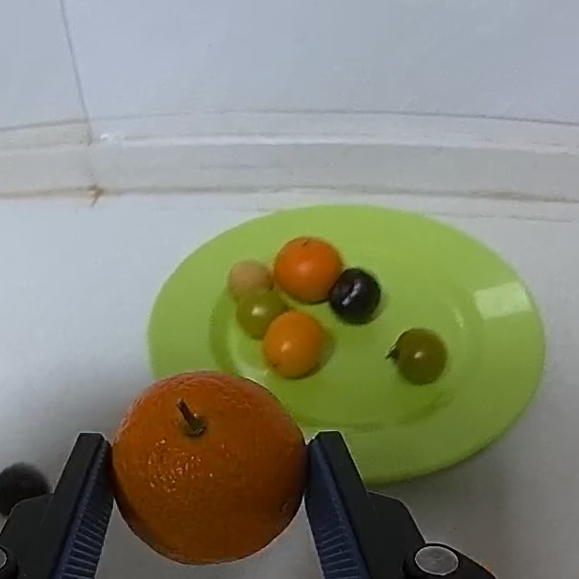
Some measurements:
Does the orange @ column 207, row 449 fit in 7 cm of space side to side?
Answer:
yes
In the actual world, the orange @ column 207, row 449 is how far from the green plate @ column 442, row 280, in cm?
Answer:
about 28.4 cm
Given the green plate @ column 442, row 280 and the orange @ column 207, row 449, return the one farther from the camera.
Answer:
the green plate
